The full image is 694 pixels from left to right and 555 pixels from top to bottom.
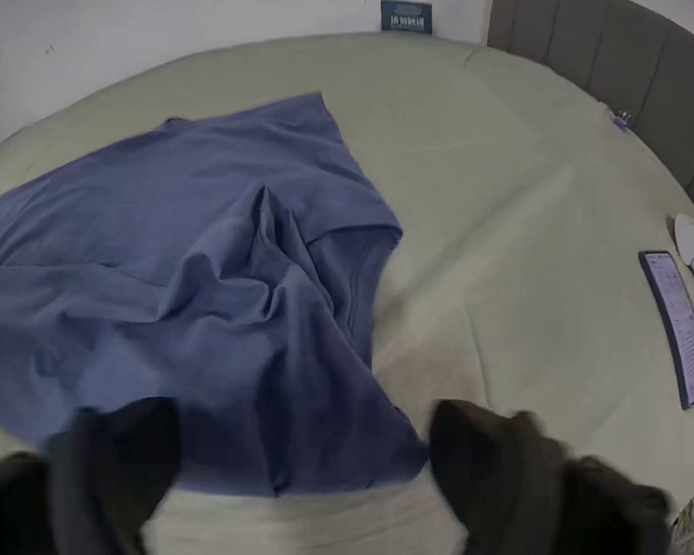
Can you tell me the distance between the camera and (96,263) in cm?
20.8

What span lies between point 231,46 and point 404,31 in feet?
1.868

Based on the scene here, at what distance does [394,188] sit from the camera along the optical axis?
208 millimetres

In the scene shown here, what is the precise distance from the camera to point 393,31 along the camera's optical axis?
69.5 cm

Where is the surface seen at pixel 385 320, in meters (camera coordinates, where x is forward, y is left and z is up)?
(0.151, -0.021, -0.023)

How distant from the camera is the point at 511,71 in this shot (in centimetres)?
43.3

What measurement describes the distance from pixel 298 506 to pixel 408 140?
285mm

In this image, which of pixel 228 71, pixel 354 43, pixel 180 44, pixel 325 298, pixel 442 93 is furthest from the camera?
pixel 180 44

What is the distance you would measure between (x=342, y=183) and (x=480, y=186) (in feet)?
0.401

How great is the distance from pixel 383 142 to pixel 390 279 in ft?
0.487

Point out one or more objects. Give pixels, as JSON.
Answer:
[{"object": "lit tablet", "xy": [675, 329]}, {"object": "grey padded headboard", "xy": [661, 94]}]

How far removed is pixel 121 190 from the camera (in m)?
0.268

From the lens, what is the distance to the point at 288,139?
24.2cm

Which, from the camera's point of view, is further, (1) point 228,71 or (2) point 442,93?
(1) point 228,71

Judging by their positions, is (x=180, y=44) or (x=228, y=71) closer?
(x=228, y=71)

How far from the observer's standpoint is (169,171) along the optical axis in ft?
0.918

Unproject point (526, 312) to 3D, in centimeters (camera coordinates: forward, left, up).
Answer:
(15.5, -11.2, -2.2)

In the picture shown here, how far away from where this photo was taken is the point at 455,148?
9.58 inches
